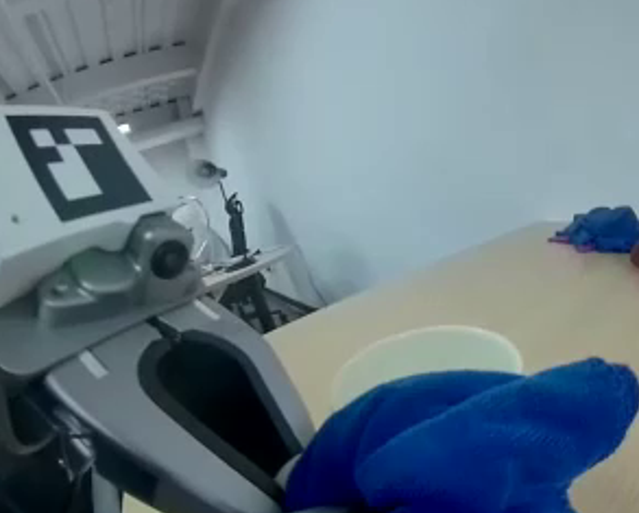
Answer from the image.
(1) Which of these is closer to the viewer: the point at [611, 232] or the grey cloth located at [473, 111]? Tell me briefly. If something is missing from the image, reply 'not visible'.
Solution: not visible
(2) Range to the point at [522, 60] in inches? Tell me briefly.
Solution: The point at [522, 60] sits about 28.7 inches away.
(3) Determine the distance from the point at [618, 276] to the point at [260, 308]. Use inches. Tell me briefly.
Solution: 71.0 inches
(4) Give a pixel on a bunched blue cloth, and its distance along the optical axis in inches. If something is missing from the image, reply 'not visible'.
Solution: [465, 435], 2.9 inches
